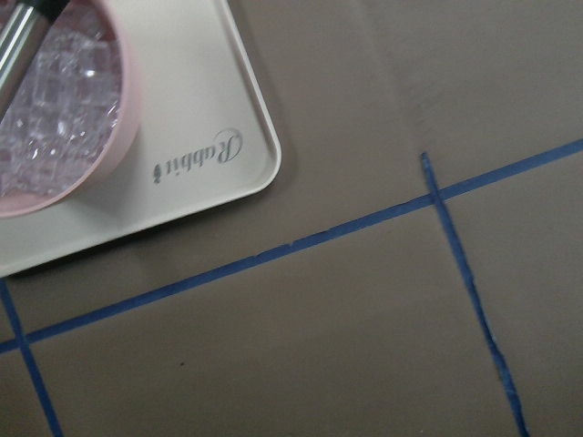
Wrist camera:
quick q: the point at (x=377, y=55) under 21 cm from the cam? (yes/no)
No
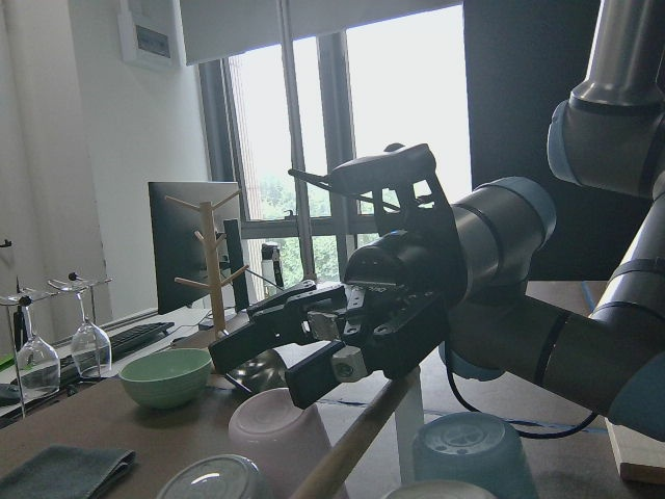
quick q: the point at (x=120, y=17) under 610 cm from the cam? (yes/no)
Yes
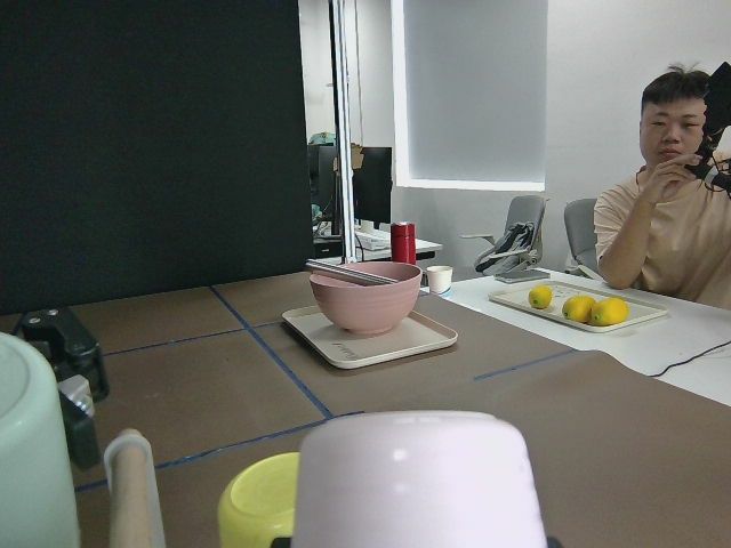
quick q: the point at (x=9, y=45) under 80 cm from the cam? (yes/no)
No
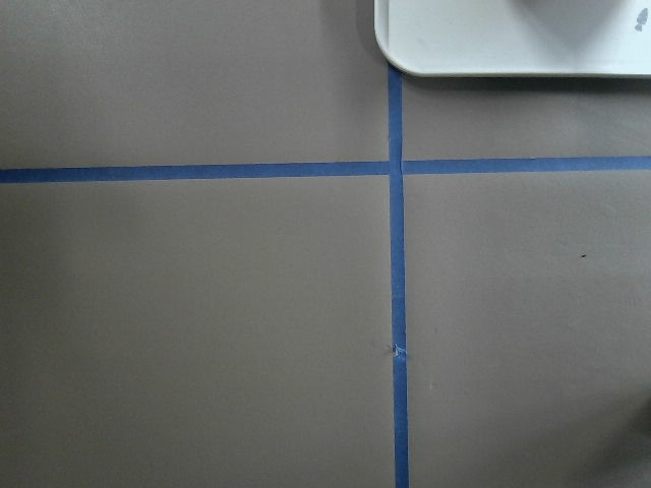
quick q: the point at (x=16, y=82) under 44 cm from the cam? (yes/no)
Yes
